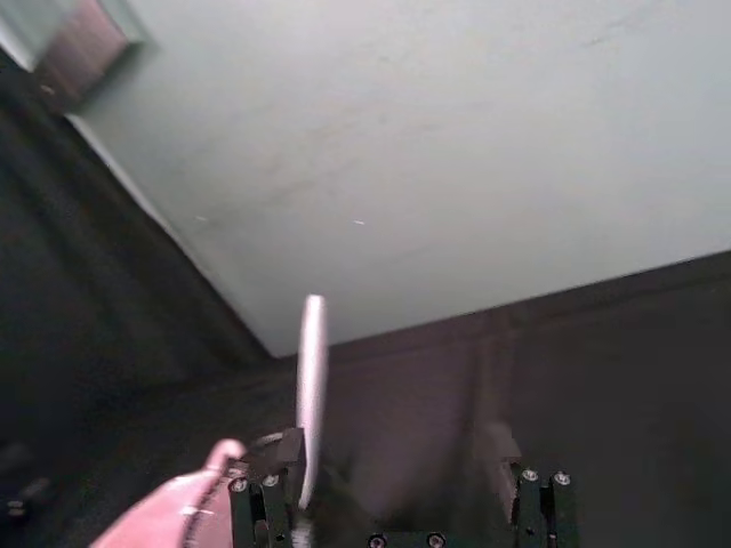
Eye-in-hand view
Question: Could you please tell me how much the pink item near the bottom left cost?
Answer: Sorry, the photo can't show its price.

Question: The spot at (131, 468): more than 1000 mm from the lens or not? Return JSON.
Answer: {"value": false}

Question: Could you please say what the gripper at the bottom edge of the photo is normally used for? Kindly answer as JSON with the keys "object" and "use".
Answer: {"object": "gripper", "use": "grasping and holding objects"}

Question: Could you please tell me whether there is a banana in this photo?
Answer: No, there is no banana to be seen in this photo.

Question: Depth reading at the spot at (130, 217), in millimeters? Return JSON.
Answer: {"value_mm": 924}

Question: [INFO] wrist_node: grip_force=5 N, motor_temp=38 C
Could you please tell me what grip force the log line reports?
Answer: The log line reports a grip force of 5 N.

